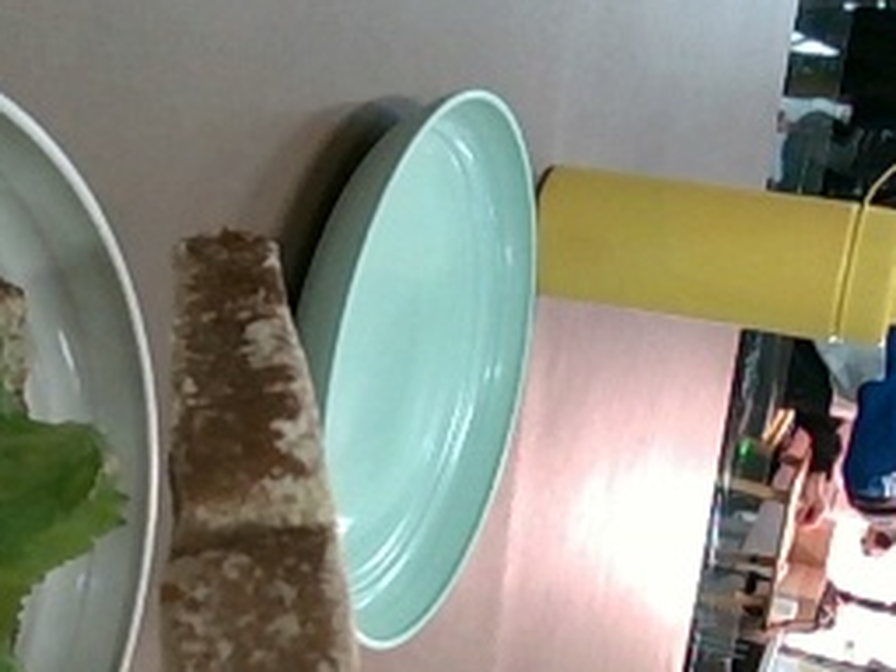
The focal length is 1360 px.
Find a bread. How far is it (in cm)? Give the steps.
Pixel: (253, 593)
Edge pixels: (161, 609), (346, 601)
Size in pixels = sqrt((346 - 161)^2 + (609 - 601)^2) = 185 px
True size ≈ 1.8 cm
Depth = focal length * true size / size in pixels = 1360 * 1.8 / 185 = 13.2 cm
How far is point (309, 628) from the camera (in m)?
0.13
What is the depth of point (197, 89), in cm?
35.0
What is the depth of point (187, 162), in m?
0.35
